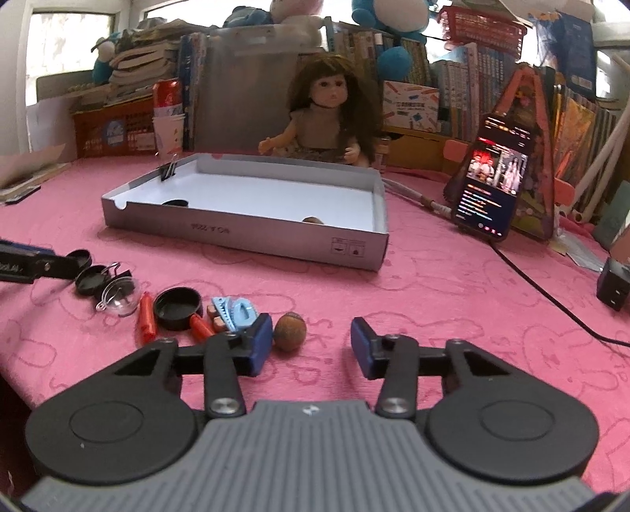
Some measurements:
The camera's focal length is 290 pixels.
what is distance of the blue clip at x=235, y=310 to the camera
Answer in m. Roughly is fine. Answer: 0.17
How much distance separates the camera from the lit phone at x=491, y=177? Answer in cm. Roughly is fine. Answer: 32
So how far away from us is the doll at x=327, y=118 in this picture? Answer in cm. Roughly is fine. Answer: 50
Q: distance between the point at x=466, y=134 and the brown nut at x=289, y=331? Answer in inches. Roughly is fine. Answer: 23
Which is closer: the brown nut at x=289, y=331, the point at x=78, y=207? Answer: brown nut at x=289, y=331
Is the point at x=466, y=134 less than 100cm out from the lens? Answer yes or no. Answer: yes
